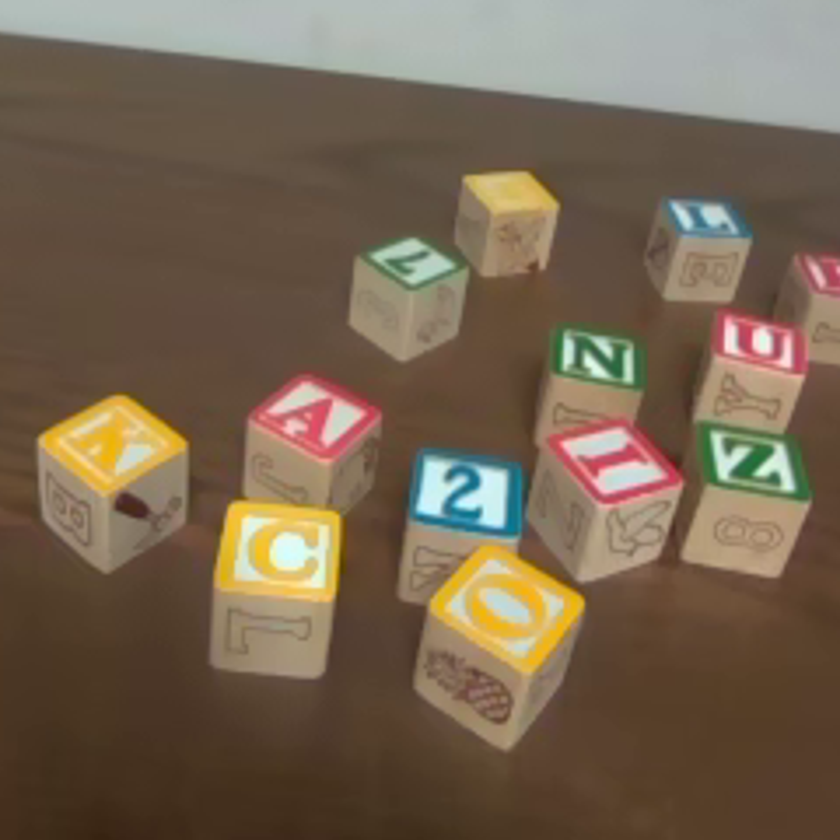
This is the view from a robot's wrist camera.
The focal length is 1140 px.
1. What's the biggest dimension of the wooden block @ (281, 537)?
(a) 11mm
(b) 41mm
(c) 17mm
(d) 27mm
b
2. Give your best guess for how wide the wooden block @ (281, 537) is.
(a) 61mm
(b) 28mm
(c) 131mm
b
3. Depth reading at the wooden cube @ (607, 481)?
(a) 204mm
(b) 481mm
(c) 313mm
c
